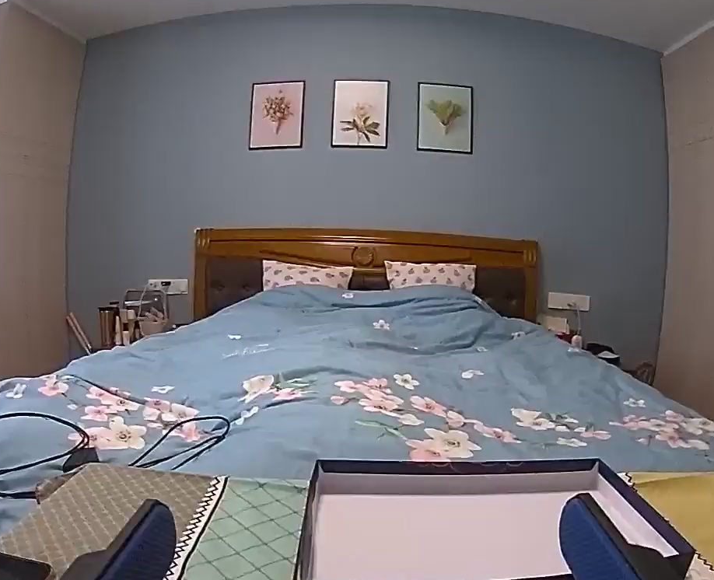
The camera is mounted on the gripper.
1. What's the camera depth reading for the spot at (476, 525)? Tell me briefly.
0.368m or so.
2. Camera distance of the spot at (427, 295)? Tell me briefly.
2.152m from the camera.
3. I need to know: is the spot at (409, 251) over 1m from the camera? True or false?
True.
4. how far past the spot at (64, 398) is the spot at (140, 181), depth-wise
Tell me briefly.
1.668m more distance.
5. The spot at (305, 354) or the spot at (526, 479), which one's closer? Answer in a sentence.
It's the spot at (526, 479).
6. Distance from the spot at (64, 398) to the spot at (476, 525)? Tell me briefly.
0.925m or so.
